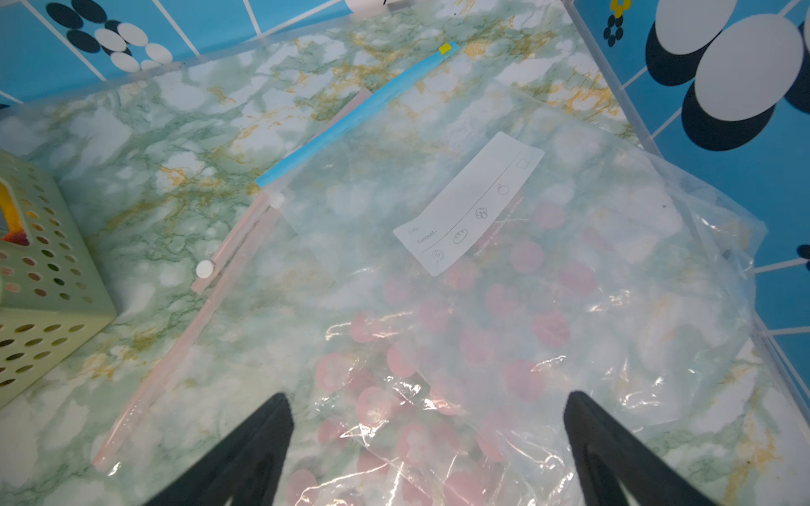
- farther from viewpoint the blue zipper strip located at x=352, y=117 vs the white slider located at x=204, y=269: blue zipper strip
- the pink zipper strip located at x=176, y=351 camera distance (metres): 0.252
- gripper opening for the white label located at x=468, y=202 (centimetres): 5.9
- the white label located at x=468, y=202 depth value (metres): 0.287
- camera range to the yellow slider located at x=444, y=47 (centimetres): 34.1
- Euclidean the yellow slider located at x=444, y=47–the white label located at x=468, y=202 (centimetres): 19.1
